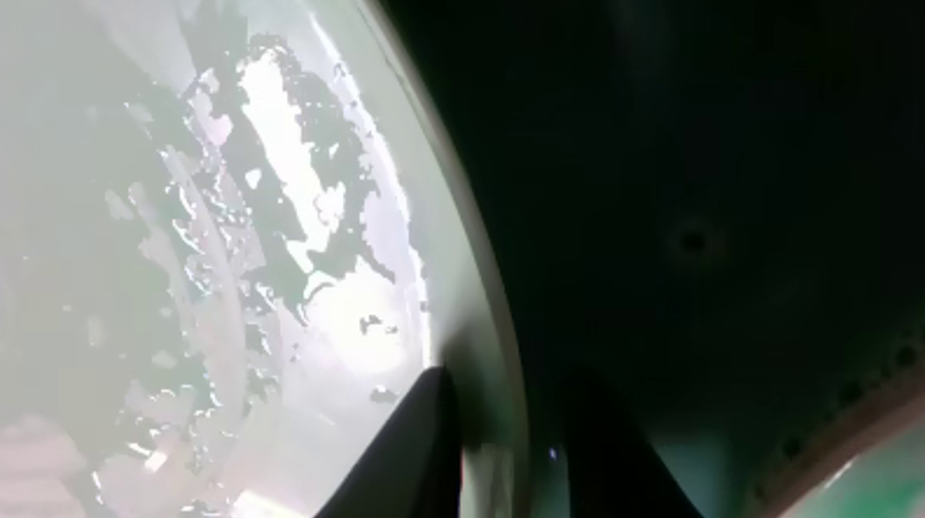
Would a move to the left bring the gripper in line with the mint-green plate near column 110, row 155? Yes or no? yes
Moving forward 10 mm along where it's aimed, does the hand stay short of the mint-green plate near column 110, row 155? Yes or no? yes
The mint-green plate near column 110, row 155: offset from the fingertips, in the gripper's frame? left 55 mm, up 26 mm and forward 25 mm
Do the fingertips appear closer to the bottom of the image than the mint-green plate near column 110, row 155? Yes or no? yes
